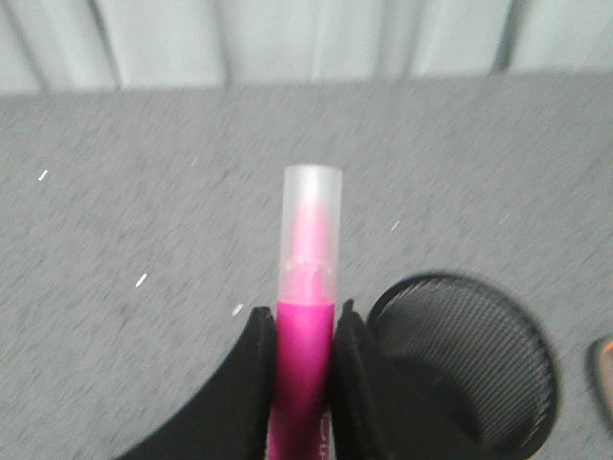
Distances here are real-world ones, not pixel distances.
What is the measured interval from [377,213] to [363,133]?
0.099 meters

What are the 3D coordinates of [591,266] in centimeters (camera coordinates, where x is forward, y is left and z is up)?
(36.9, -22.0, -4.3)

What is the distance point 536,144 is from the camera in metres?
0.459

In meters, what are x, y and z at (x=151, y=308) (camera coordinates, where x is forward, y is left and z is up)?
(0.326, 0.107, -0.067)

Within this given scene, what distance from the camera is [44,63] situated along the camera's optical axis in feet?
1.488

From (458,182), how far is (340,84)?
0.549 feet

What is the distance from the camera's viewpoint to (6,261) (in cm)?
34.4

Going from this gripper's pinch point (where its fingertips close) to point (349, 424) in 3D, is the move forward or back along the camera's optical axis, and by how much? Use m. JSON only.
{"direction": "back", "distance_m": 0.031}

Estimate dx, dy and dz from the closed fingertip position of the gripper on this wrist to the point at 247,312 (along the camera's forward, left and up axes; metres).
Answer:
(0.212, 0.041, -0.038)

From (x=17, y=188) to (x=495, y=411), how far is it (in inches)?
15.01

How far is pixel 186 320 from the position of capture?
0.322 m

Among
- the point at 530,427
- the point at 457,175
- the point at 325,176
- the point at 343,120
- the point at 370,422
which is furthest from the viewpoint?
the point at 343,120

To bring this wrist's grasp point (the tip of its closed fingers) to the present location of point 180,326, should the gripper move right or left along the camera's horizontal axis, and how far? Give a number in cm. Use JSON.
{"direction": "left", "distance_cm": 8.5}

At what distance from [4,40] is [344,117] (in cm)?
31.4

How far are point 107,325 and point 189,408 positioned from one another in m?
0.274

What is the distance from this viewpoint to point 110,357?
0.992ft

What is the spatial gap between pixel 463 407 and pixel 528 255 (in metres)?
0.151

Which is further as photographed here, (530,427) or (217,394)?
(530,427)

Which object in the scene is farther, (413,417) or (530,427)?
(530,427)

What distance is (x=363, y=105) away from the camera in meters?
0.481

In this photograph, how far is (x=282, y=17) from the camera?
467mm

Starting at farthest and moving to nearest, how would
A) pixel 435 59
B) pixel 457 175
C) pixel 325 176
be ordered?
1. pixel 435 59
2. pixel 457 175
3. pixel 325 176

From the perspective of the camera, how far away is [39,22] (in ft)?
1.374

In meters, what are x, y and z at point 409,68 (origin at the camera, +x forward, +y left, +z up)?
(0.521, -0.112, 0.156)

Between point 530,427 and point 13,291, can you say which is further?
point 13,291

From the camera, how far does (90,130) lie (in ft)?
1.425

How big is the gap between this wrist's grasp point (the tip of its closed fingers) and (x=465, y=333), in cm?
16.2
